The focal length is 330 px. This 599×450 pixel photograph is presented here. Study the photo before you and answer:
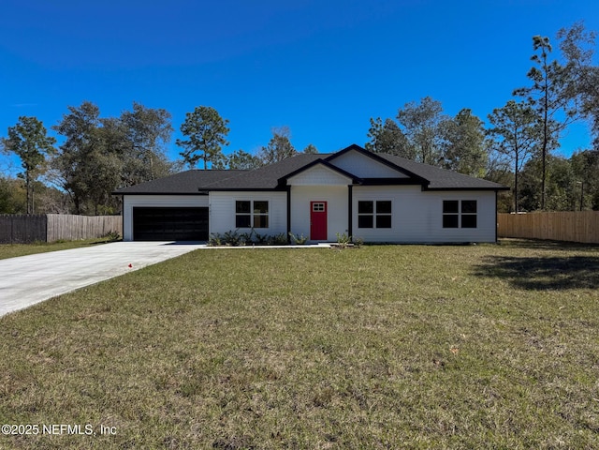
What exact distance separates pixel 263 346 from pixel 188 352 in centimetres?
80

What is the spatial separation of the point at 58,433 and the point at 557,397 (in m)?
3.71

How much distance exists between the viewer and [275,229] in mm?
16766

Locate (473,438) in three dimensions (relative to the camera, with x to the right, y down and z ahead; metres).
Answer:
(1.14, 1.40, 2.17)

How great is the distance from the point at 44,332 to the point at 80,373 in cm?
153

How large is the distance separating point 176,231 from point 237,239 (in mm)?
5316

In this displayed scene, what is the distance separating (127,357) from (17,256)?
1250 centimetres

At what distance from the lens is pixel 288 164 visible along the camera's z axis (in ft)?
64.0

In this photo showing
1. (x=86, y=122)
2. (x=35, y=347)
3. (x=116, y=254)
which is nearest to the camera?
(x=35, y=347)

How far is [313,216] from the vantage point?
16.8 meters

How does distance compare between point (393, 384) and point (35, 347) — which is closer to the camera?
point (393, 384)

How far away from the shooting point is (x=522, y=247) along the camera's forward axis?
1538 centimetres

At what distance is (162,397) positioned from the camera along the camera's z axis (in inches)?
105

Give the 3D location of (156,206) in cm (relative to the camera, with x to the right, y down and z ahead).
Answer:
(-829, -106, 1919)

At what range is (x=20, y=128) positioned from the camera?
34344mm

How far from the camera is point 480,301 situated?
5582mm

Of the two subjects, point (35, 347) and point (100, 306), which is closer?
point (35, 347)

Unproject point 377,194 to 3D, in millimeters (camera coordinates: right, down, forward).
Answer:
(4018, -1564, 16984)

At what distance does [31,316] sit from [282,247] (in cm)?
1059

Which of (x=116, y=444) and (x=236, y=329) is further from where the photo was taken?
(x=236, y=329)

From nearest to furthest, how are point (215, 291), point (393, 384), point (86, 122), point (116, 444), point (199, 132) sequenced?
point (116, 444) < point (393, 384) < point (215, 291) < point (86, 122) < point (199, 132)

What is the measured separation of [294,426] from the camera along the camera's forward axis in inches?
90.6

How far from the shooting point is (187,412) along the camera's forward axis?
247cm
